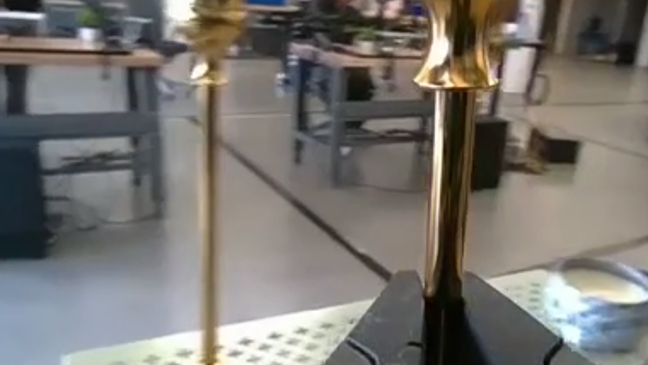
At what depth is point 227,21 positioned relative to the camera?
0.188 metres

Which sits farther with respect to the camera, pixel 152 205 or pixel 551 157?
pixel 551 157

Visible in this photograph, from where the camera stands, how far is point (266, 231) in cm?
287.0

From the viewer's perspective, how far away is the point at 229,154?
4118mm

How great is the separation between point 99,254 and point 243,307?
0.863 m

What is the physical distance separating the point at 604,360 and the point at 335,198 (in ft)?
10.105

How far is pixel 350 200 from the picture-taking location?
11.032ft

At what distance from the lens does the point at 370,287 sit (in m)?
2.340

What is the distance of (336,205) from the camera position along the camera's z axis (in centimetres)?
328.3

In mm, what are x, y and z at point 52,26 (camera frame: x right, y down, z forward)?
(-1208, -695, 2648)

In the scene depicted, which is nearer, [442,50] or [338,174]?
[442,50]

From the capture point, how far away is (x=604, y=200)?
367.9 centimetres

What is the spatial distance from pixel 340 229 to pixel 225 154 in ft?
4.847

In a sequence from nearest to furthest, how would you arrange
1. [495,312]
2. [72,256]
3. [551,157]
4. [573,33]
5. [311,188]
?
1. [495,312]
2. [72,256]
3. [311,188]
4. [551,157]
5. [573,33]

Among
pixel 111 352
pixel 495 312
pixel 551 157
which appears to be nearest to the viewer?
pixel 495 312

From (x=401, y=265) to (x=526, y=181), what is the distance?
6.187 feet

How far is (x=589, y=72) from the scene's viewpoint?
493.1cm

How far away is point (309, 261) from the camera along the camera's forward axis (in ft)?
8.361

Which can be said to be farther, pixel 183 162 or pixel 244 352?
pixel 183 162

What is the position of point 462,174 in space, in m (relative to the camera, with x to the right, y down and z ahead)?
(0.023, -0.001, 0.089)

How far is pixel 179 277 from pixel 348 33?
6.737 ft

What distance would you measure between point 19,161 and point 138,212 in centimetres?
75.3

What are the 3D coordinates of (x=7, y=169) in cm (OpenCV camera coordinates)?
(-129.2, -4.8, 241.8)
